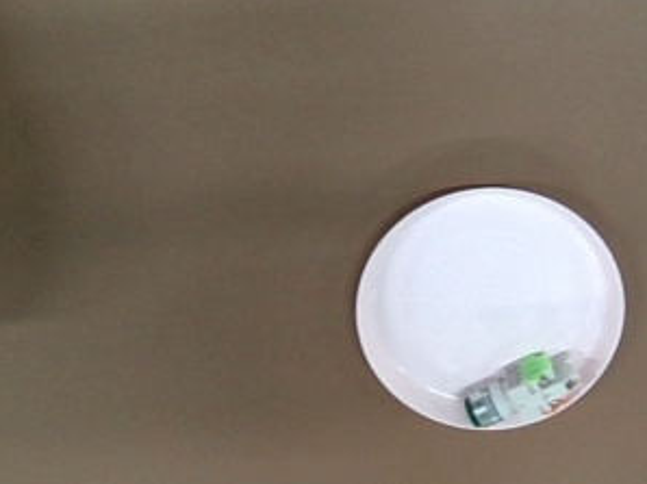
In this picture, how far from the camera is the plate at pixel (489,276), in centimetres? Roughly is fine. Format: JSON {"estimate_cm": 59}
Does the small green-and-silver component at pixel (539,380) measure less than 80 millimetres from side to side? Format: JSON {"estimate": true}
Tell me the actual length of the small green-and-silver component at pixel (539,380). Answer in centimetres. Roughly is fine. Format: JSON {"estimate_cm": 8}
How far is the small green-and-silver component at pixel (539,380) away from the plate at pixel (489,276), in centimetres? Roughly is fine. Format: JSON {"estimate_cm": 8}
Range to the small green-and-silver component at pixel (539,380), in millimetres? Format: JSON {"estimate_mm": 585}
